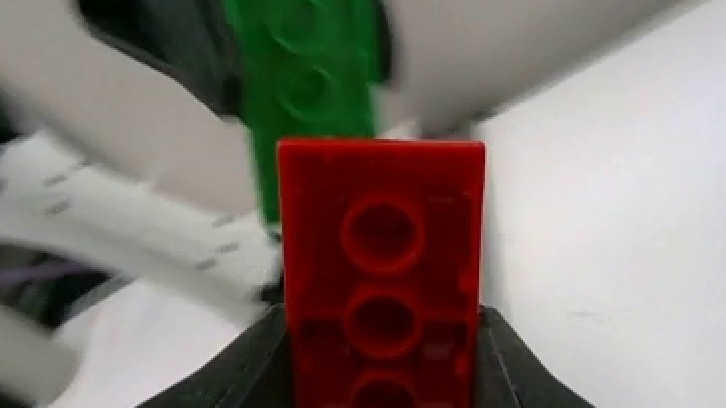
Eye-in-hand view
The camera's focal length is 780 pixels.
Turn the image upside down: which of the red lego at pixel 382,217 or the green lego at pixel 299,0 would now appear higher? The red lego
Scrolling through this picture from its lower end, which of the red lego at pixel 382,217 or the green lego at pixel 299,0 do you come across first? The red lego
